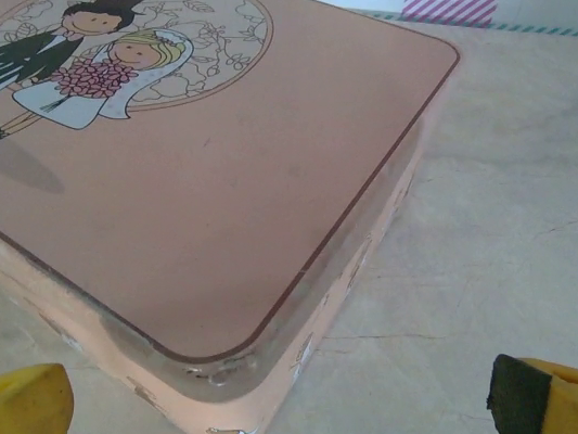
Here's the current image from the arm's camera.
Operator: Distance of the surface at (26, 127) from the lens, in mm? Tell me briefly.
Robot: The surface at (26, 127) has a depth from the camera of 135 mm.
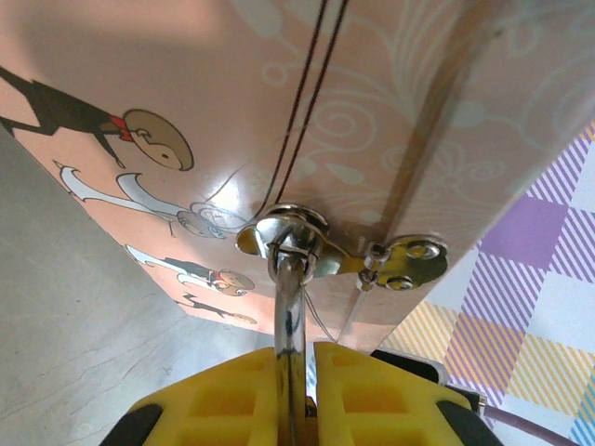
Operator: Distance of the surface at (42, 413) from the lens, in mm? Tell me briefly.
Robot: The surface at (42, 413) has a depth from the camera of 125 mm.
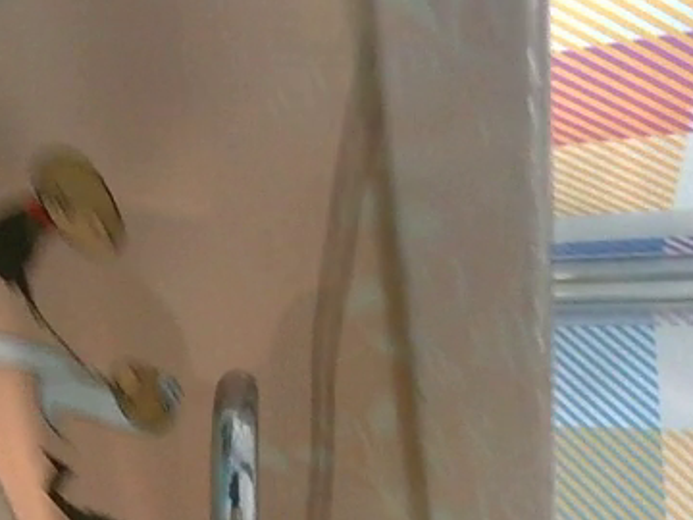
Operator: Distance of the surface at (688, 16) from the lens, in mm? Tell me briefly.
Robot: The surface at (688, 16) has a depth from the camera of 445 mm.
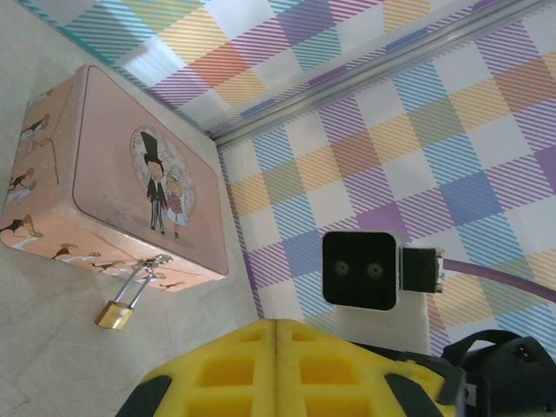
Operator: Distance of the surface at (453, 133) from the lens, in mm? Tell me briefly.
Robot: The surface at (453, 133) has a depth from the camera of 699 mm.
